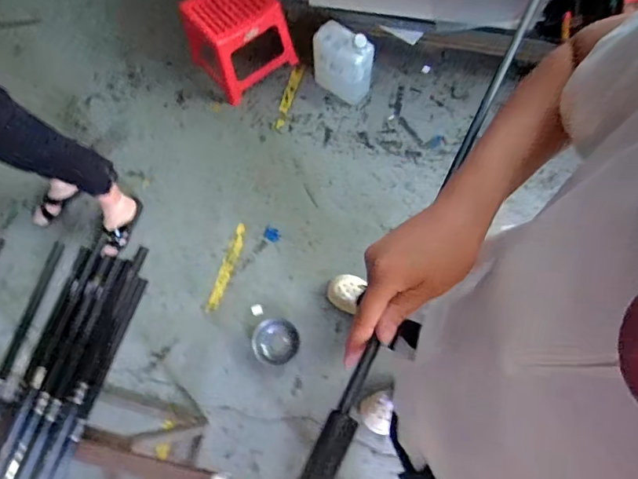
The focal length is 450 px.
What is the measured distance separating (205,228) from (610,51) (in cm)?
126.4

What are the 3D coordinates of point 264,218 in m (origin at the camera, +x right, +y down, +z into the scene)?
(-0.176, -0.068, 1.462)

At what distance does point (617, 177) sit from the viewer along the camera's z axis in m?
0.27

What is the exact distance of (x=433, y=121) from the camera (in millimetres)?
1499

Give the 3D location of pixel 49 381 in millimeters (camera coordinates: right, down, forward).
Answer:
(-487, 256, 809)

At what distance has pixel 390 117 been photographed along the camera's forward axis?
60.46 inches

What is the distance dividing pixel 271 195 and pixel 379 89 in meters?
0.53

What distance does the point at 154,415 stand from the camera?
1332 mm

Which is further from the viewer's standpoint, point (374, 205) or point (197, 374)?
point (374, 205)

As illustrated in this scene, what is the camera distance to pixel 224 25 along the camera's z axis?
1412mm

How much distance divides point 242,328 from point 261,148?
611 millimetres

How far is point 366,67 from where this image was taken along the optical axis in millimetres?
1455

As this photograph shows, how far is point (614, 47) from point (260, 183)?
125.1 cm

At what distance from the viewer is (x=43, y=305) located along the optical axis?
145.0 centimetres

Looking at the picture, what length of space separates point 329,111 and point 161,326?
2.951ft

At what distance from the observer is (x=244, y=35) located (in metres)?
1.39

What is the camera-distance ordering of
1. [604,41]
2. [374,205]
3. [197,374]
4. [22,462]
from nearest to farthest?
[604,41] → [22,462] → [197,374] → [374,205]

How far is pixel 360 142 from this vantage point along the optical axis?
152.7 cm

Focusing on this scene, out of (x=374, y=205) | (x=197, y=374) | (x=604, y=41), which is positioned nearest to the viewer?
(x=604, y=41)

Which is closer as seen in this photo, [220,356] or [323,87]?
[220,356]

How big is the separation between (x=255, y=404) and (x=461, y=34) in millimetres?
1279

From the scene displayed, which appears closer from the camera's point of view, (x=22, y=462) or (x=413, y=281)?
(x=413, y=281)

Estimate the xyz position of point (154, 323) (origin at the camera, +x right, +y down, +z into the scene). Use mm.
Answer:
(-495, 253, 1348)
